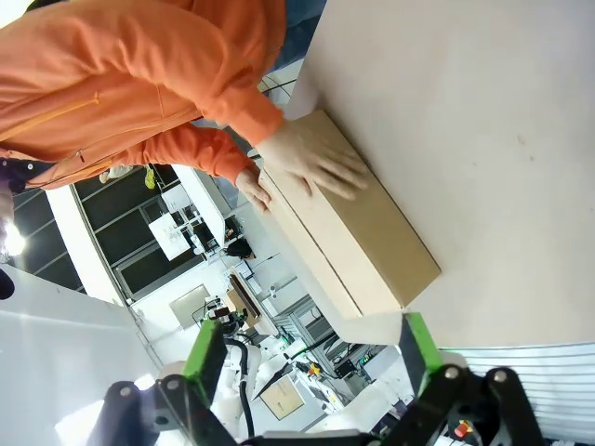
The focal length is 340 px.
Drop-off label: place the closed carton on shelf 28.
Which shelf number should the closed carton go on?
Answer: The closed carton should go on shelf 28.
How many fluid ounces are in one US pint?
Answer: 16 fluid ounces
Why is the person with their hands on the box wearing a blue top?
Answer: The top is actually orange.
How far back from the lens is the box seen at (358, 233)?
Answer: ~49.9 centimetres
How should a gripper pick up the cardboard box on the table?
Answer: Wait until the person's hands are clear, then grip opposite sides gently so the cardboard isn't crushed.
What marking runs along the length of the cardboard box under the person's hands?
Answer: A thin dark seam line
